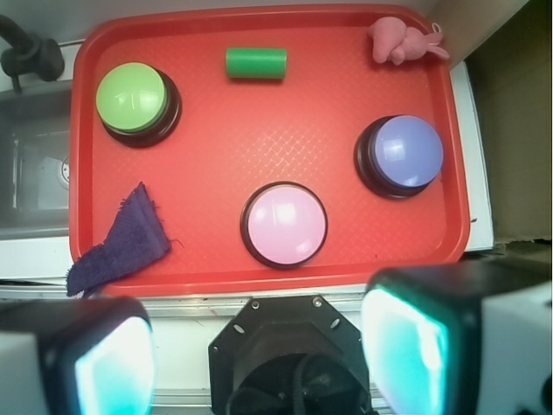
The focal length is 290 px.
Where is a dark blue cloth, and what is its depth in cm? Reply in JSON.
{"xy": [122, 241], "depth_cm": 28.3}
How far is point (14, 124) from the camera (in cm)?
30.0
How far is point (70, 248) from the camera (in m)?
0.281
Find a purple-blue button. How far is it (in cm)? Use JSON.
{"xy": [402, 155], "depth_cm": 27.4}
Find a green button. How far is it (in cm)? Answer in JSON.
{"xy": [134, 101], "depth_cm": 27.4}
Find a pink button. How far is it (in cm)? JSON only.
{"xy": [285, 223], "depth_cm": 26.8}
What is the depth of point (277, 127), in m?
0.305
